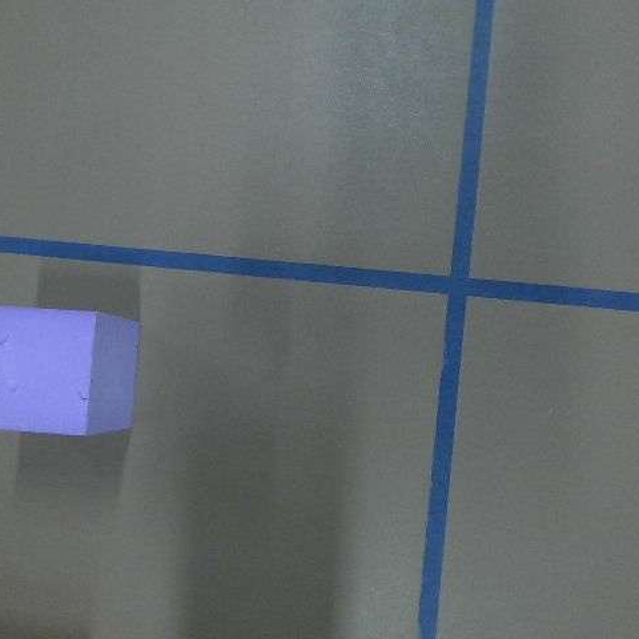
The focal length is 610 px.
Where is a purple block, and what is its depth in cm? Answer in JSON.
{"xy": [53, 372], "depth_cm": 30.2}
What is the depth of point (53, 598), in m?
0.352
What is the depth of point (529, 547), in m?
0.328
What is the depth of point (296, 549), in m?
0.340
